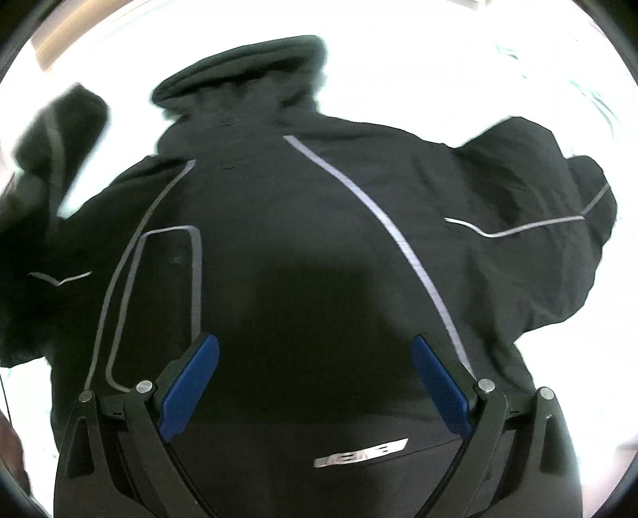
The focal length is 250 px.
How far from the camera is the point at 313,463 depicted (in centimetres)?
13.0

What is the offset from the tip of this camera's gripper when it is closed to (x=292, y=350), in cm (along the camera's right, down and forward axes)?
(-1.7, 2.1, 3.1)

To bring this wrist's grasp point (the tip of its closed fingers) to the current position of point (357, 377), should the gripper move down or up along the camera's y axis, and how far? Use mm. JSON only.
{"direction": "down", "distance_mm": 39}

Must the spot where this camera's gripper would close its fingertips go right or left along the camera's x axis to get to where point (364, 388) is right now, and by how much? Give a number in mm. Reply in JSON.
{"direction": "right", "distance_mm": 32}

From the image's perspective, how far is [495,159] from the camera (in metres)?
0.18

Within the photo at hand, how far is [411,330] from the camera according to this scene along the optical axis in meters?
0.16

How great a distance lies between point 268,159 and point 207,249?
103 mm

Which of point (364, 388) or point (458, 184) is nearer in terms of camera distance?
point (364, 388)

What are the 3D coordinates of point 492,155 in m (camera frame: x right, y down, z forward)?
(0.181, -0.113, 0.183)

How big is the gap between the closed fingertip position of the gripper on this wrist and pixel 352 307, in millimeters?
49

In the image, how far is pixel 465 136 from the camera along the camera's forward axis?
248 mm

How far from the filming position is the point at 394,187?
20.3cm

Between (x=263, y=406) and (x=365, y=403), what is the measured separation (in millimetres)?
69

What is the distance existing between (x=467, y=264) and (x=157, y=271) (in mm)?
262

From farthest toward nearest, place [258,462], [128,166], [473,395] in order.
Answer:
[128,166]
[258,462]
[473,395]

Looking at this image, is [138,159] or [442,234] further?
[138,159]

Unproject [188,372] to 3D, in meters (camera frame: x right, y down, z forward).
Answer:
(-0.048, 0.040, 0.078)

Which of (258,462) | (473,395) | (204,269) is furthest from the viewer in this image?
(204,269)

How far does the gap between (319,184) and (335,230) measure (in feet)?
0.15

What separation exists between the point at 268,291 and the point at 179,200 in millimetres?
132

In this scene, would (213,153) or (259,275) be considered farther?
(213,153)

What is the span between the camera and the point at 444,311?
0.16 metres

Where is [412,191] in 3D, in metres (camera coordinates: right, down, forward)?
(0.087, -0.068, 0.201)

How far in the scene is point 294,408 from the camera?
0.15 m

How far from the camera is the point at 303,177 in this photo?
0.682ft

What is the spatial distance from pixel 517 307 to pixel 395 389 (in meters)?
0.12

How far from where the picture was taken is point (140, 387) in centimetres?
6.2
